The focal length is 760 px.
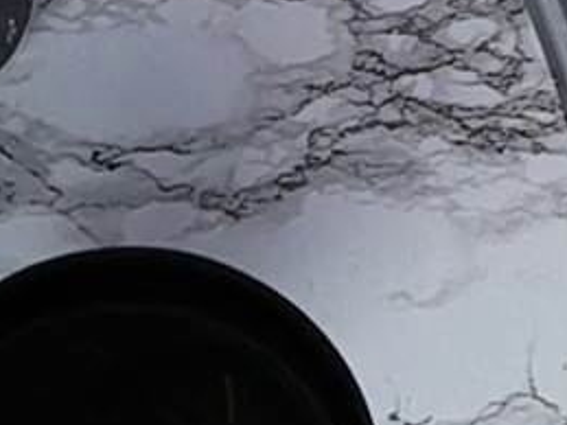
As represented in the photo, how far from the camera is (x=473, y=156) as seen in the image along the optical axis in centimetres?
25.6

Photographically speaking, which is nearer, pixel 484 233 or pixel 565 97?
pixel 484 233

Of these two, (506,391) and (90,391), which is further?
(506,391)

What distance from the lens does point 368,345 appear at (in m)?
0.243

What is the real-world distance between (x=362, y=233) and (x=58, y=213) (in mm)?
98

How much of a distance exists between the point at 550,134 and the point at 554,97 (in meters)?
0.014

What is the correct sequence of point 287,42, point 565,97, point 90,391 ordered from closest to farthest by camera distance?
point 90,391, point 287,42, point 565,97

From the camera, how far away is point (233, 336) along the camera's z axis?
0.396 ft

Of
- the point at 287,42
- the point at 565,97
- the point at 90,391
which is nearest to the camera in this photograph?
the point at 90,391

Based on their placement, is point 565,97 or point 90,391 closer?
point 90,391

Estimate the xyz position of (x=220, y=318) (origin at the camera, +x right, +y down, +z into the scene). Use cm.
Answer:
(-1.0, 1.7, 12.1)

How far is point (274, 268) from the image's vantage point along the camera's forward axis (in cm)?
23.9

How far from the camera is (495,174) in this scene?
257 millimetres

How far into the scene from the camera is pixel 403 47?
0.256 meters

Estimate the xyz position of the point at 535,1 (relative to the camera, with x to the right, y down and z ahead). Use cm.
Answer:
(10.1, -8.1, 28.0)

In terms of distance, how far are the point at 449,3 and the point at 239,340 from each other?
0.599 feet

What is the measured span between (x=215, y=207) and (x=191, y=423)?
0.124 meters

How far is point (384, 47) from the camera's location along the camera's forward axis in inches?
10.01

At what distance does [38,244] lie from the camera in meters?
0.226

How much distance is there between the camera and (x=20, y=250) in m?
0.224

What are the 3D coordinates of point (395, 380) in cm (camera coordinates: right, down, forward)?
(3.8, 5.4, 24.3)

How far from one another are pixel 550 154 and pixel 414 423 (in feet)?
0.345
